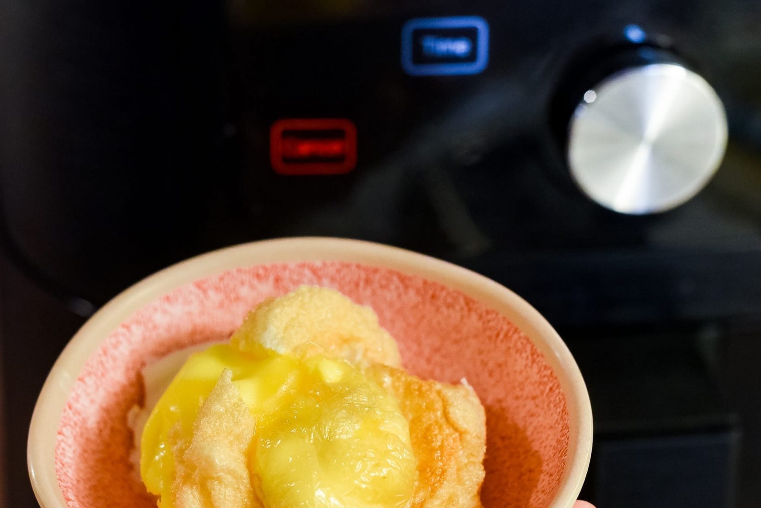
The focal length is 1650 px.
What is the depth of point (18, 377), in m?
0.497
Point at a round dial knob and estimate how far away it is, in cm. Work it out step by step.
Pixel: (646, 138)
Edges: (574, 178), (718, 97)
Span in pixels = sqrt((718 - 574)^2 + (178 - 97)^2) = 165 px
Actual span: about 4.3 cm
Distance = focal length * actual span / span in pixels = 1650 * 4.3 / 165 = 43.0 cm
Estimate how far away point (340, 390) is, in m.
0.374
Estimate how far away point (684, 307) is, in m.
0.466
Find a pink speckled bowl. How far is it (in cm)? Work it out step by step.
Pixel: (426, 343)
Edges: (29, 439), (591, 411)
Span in pixels = sqrt((591 - 29)^2 + (439 - 411)^2) = 563 px
Actual span: about 13.4 cm
Distance = focal length * actual span / span in pixels = 1650 * 13.4 / 563 = 39.3 cm
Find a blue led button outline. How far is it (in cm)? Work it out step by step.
Pixel: (446, 66)
Edges: (402, 48), (488, 43)
Span in pixels = sqrt((488 - 402)^2 + (48 - 43)^2) = 86 px
Actual span: about 2.2 cm
Distance = focal length * actual span / span in pixels = 1650 * 2.2 / 86 = 42.2 cm
